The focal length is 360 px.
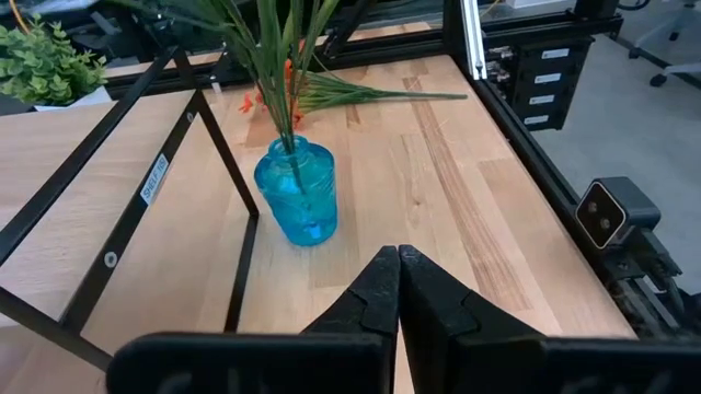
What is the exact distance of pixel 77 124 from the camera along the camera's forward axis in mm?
261

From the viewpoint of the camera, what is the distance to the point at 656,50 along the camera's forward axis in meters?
2.32

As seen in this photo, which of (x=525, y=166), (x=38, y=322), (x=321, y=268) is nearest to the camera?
(x=38, y=322)

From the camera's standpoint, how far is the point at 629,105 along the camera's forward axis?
192.4 cm

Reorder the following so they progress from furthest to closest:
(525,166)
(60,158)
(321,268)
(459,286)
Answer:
(525,166) → (321,268) → (60,158) → (459,286)

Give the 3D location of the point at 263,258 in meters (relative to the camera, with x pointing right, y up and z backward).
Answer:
(-0.087, -0.056, -0.342)

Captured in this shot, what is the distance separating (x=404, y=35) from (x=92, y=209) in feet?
2.03

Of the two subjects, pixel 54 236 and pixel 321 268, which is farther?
pixel 321 268

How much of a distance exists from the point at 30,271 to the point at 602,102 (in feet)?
8.08

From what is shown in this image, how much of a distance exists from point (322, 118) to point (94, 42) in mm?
2996

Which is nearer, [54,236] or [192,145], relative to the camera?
[54,236]

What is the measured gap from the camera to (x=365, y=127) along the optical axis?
0.49m

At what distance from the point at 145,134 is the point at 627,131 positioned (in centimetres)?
216.5

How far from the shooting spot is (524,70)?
64.3 cm

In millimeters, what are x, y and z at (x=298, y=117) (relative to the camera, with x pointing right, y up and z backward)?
(-80, 120, -512)

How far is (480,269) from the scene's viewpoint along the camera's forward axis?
1.003ft

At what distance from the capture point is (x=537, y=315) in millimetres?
270

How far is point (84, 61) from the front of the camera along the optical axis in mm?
490

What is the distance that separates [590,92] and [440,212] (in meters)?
2.24

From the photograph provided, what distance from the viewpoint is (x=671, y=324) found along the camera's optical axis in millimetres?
249

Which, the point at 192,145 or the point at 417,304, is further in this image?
the point at 192,145

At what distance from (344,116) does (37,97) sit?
16.14 inches

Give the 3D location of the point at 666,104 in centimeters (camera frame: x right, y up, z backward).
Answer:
(169.1, 51.9, -189.6)
